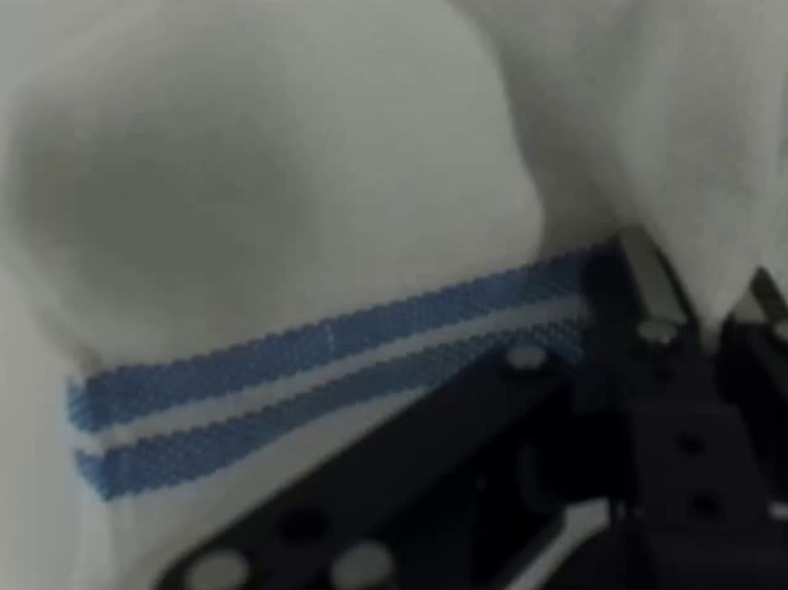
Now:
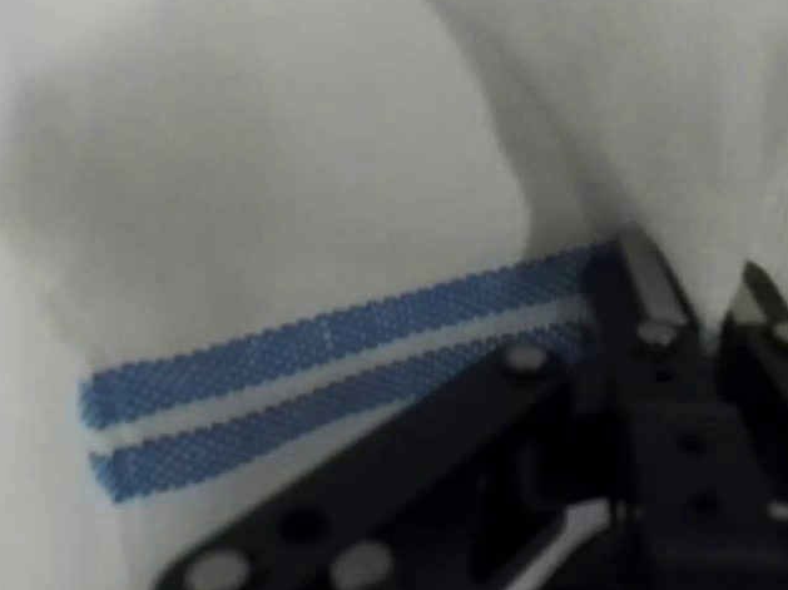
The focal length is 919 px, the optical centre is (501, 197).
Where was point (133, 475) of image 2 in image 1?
moved
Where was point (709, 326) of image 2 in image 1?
moved
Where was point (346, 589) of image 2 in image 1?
on the gripper
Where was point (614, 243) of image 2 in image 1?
moved
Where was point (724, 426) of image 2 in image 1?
on the gripper
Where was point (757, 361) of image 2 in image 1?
on the gripper
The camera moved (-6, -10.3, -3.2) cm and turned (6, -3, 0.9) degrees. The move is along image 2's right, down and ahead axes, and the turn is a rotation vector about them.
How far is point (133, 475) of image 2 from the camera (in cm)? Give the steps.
Same point in image 1: it moved, so can't triangulate
Depth by eye: about 15.9 cm
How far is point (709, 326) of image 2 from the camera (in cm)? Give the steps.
Same point in image 1: it moved, so can't triangulate
Depth by eye: about 14.1 cm
